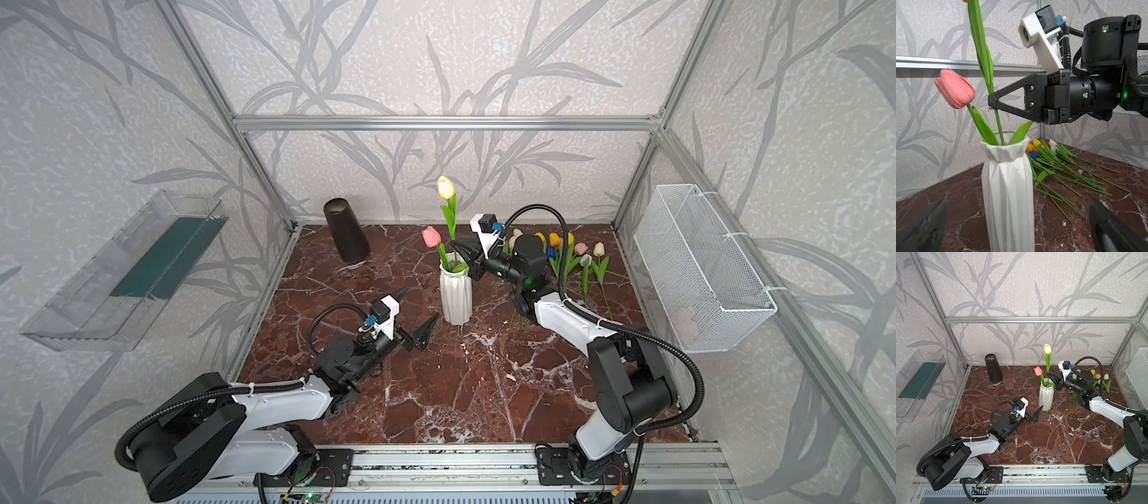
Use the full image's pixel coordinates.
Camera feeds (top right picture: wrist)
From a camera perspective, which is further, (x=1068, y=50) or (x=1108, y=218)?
(x=1068, y=50)

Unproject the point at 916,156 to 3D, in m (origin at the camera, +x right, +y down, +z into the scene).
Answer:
(-0.371, 0.100, 0.482)

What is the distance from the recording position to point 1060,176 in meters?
0.504

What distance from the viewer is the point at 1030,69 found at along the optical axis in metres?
0.756

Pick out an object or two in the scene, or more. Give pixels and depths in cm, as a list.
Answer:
- pink tulip (956, 89): 15.9 cm
- white ribbed vase (1008, 185): 18.9 cm

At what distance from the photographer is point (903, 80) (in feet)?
1.404

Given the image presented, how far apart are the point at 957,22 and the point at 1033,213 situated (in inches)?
24.37

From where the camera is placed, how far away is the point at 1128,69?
0.677ft

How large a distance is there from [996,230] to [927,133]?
43.5cm

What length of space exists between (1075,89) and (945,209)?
0.201 meters

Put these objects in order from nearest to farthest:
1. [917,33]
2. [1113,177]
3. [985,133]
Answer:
1. [985,133]
2. [917,33]
3. [1113,177]

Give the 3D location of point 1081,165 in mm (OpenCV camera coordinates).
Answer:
(243, 149, 586)

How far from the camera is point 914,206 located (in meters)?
0.405

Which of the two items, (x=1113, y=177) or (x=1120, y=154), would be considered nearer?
(x=1113, y=177)

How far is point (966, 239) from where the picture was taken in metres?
0.315

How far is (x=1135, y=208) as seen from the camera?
38.7 centimetres

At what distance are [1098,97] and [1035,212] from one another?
0.312 metres

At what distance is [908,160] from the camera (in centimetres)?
46.8
